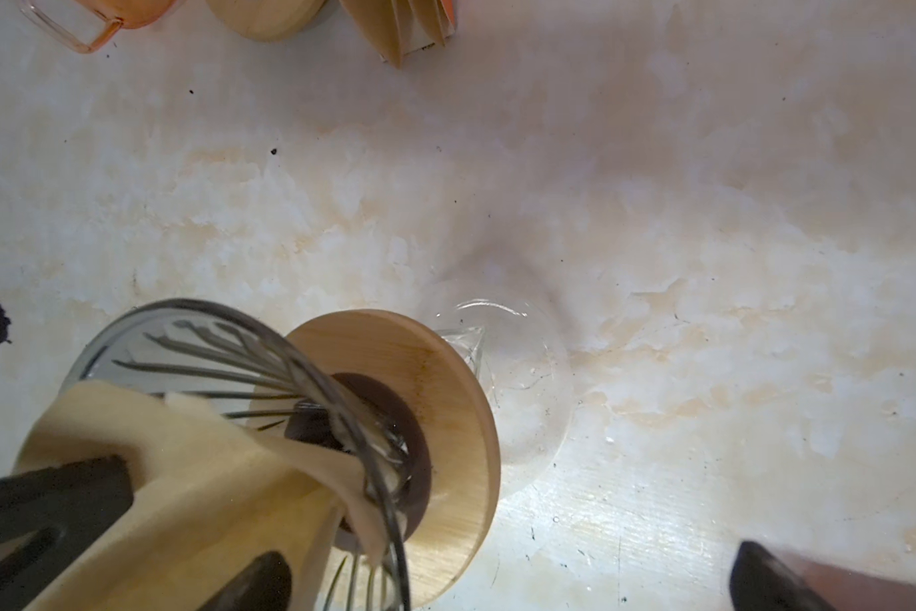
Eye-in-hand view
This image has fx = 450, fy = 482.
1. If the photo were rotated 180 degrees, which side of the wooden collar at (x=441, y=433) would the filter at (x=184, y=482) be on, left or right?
right
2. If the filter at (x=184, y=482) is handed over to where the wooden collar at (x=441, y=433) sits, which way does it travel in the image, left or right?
right
